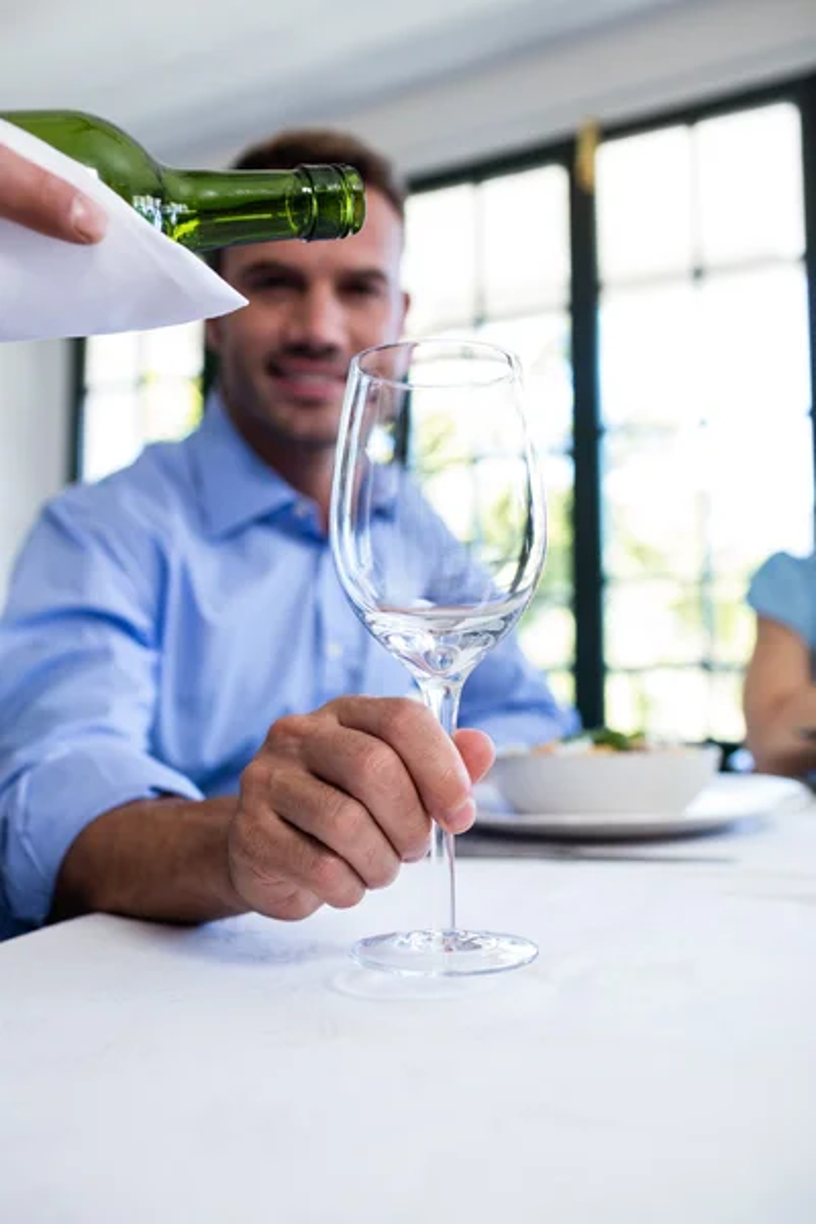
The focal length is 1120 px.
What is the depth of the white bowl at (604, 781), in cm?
73.6
